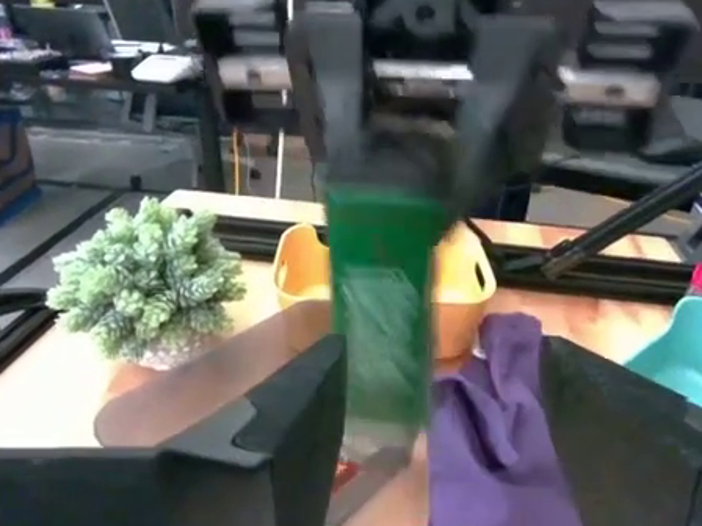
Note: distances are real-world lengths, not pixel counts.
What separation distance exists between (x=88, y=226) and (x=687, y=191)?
265.2cm

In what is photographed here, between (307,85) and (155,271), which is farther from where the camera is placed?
(155,271)

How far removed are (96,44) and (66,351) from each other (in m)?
1.842

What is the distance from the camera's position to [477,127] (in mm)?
163

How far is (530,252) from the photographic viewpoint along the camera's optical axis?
626 millimetres

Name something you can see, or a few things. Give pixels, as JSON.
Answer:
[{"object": "green packet", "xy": [383, 296]}]

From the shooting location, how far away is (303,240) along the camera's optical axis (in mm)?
556

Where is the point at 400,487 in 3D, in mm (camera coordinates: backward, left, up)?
(-373, -37, -167)

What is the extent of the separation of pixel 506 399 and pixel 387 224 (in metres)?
0.312

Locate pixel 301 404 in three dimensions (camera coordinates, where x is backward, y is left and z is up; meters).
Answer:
(-0.072, 0.007, -0.020)

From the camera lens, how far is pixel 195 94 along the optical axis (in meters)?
2.179

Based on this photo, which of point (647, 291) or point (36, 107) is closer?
point (647, 291)

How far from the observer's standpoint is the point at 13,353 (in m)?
0.485

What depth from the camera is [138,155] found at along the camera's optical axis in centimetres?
332.2

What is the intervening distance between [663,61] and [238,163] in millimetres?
2640

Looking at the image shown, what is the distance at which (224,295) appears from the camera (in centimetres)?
44.6

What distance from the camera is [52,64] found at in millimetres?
1951

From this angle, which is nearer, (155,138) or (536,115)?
(536,115)
